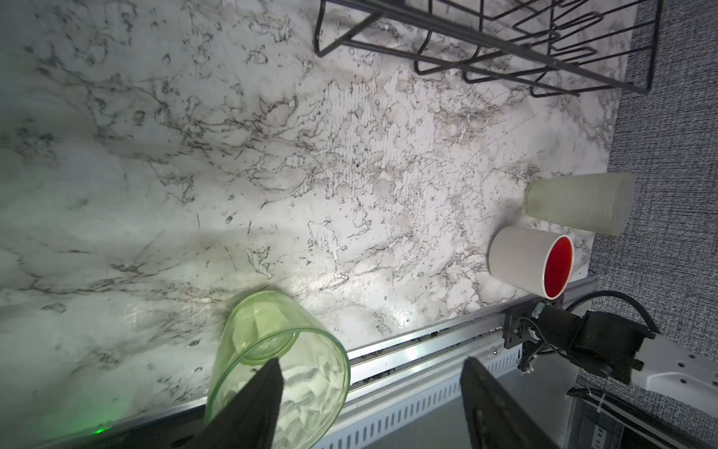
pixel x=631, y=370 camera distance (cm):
33.8
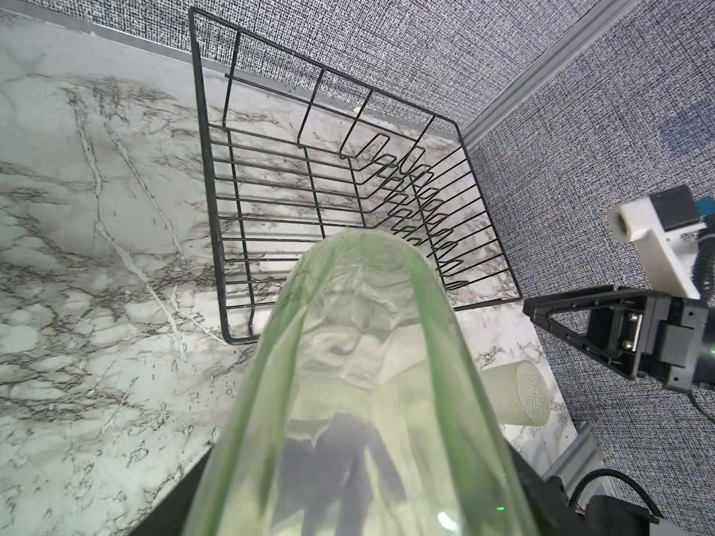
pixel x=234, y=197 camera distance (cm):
38.6
